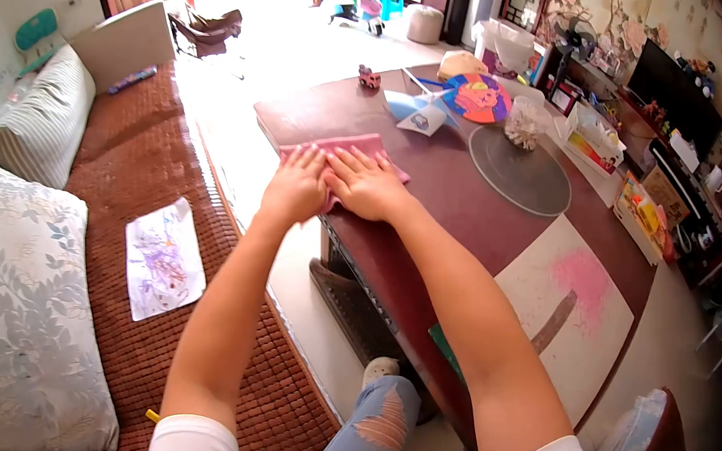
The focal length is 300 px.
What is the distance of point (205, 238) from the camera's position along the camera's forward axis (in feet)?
2.180

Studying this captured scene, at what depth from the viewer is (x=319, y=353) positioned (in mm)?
958

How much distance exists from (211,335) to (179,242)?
0.512 m

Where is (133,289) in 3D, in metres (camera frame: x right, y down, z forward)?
(-0.539, 0.156, 0.554)

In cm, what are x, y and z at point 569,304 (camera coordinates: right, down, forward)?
(32.4, 11.6, 36.5)

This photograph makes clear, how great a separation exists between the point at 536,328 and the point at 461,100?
49.4cm

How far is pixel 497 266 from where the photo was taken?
387 mm

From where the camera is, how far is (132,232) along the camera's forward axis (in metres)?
0.644

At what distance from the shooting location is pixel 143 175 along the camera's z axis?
75.7 centimetres

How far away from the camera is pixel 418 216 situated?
1.067ft

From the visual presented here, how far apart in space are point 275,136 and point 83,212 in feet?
2.317

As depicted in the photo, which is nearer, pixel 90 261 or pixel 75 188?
pixel 90 261

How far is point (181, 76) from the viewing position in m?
1.627

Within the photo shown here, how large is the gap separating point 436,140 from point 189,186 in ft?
2.186

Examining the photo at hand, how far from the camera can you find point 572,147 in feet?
1.946

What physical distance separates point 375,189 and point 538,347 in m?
0.306

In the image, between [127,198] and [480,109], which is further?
[127,198]

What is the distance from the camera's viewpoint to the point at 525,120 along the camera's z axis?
1.751 feet

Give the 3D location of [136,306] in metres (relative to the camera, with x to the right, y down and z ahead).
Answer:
(-0.516, 0.192, 0.534)

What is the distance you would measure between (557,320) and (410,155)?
358 mm
